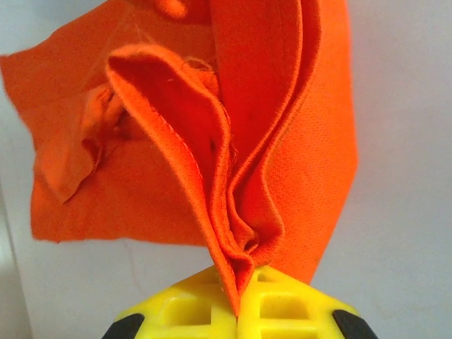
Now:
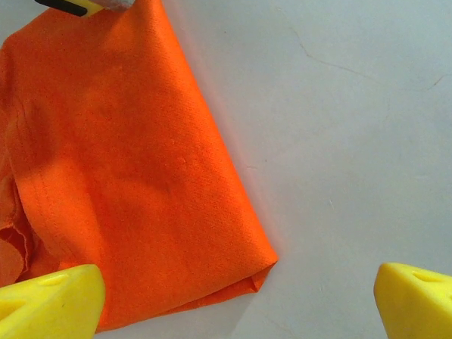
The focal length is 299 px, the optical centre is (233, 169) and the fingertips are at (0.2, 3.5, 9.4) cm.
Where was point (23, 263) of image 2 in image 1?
[93, 167]
